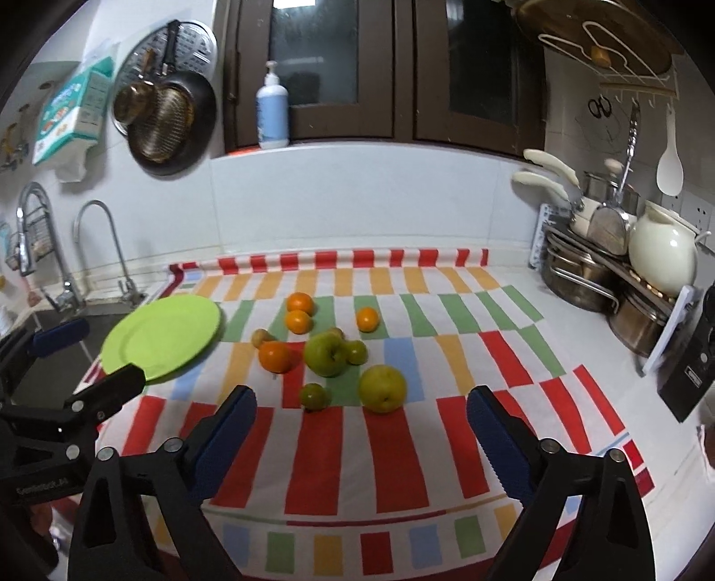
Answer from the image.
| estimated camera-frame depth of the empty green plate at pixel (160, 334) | 13.9 inches. |
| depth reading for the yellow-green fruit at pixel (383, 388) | 9.8 inches. |
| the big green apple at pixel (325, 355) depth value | 11.4 inches. |
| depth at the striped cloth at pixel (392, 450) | 9.1 inches. |
